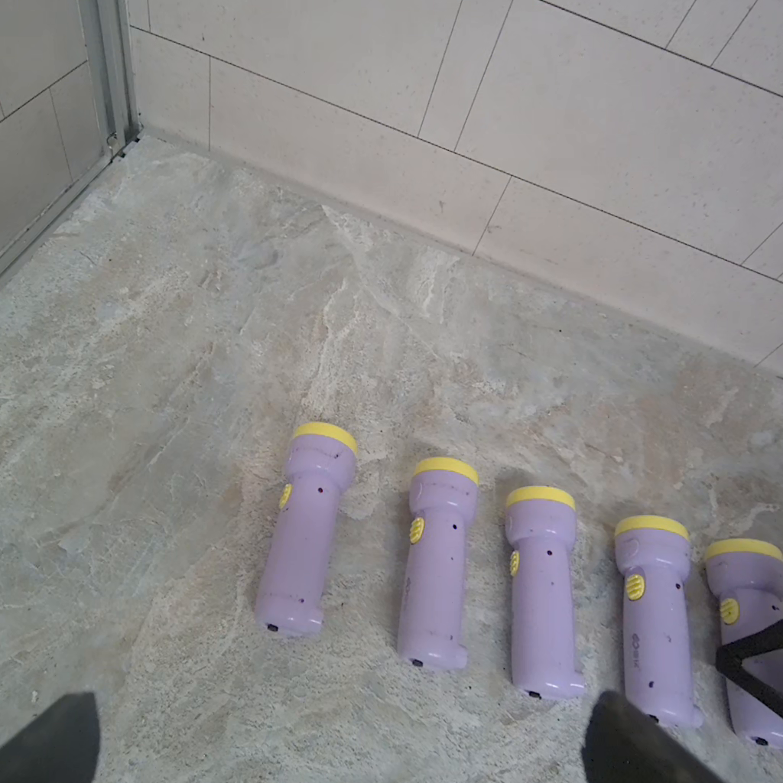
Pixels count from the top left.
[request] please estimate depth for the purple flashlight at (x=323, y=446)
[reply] 32.2 centimetres
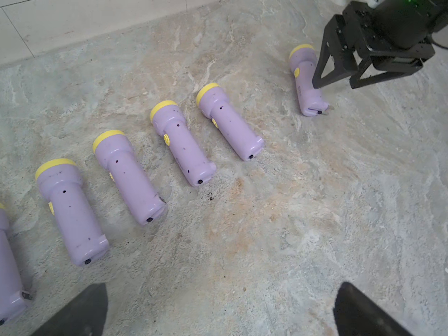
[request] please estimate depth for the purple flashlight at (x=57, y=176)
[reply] 27.7 centimetres
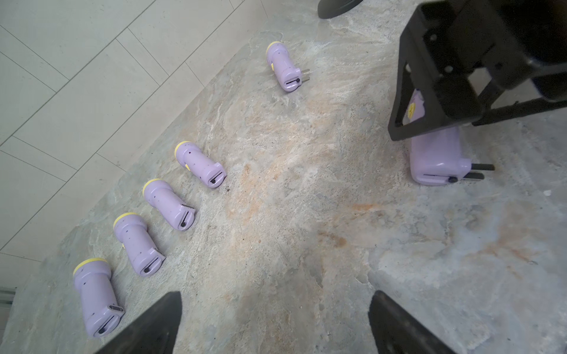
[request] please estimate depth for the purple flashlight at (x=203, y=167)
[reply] 30.8 centimetres
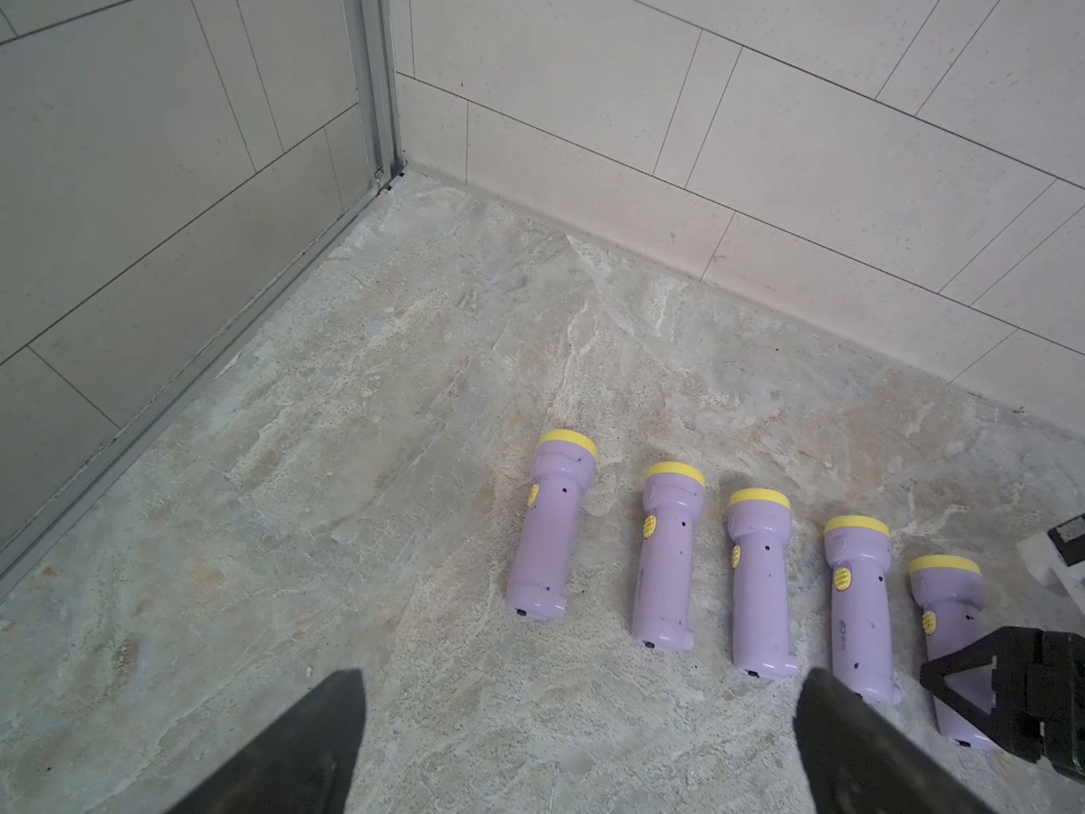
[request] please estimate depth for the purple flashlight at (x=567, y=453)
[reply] 32.0 centimetres
